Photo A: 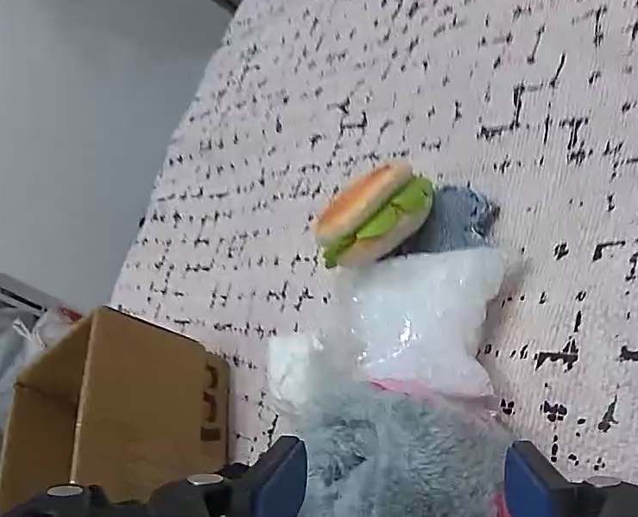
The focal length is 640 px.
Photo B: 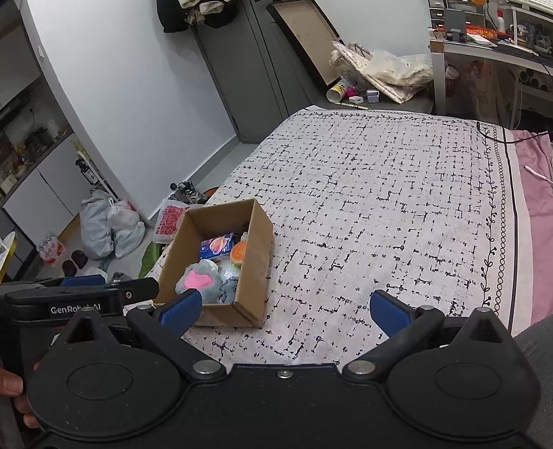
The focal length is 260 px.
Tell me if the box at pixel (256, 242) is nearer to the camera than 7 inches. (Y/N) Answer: N.
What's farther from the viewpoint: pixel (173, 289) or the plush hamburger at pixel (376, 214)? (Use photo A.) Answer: Pixel (173, 289).
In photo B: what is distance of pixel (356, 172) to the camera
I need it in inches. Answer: 21.5 inches.
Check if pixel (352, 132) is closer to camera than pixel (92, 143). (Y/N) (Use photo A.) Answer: Y.
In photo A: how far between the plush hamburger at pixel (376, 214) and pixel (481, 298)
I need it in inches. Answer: 2.2 inches.
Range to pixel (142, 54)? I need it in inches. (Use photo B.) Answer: 44.3 inches.
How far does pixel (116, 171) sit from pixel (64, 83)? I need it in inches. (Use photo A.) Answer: 10.2 inches.
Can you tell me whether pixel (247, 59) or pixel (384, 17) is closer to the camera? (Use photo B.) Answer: Pixel (384, 17).
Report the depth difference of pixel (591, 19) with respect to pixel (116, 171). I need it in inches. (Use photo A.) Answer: -50.1 inches.
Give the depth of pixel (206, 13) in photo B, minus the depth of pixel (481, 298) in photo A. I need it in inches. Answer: 29.5 inches.
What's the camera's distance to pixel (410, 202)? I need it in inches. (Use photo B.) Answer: 17.2 inches.
